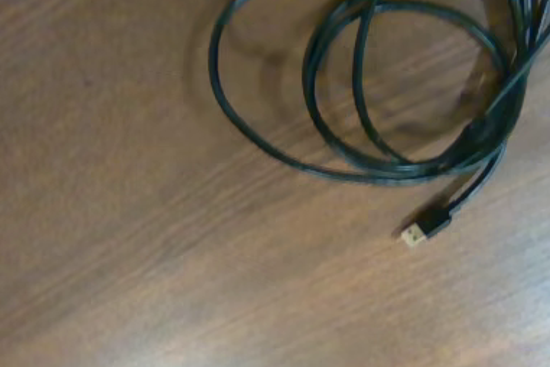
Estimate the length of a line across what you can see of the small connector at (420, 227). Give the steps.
Physical size ~ 3.3 cm
Endpoints: (404, 240), (445, 210)
Size in pixels = sqrt((445 - 404)**2 + (240 - 210)**2) = 51 px
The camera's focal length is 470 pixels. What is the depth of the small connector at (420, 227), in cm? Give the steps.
Depth = focal length * physical size / size in pixels = 470 * 3.3 / 51 = 30.4 cm
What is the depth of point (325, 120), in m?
0.30
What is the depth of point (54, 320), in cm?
35.6
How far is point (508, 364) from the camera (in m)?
0.34
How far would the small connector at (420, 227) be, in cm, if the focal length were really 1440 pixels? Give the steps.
Depth = focal length * physical size / size in pixels = 1440 * 3.3 / 51 = 93.2 cm
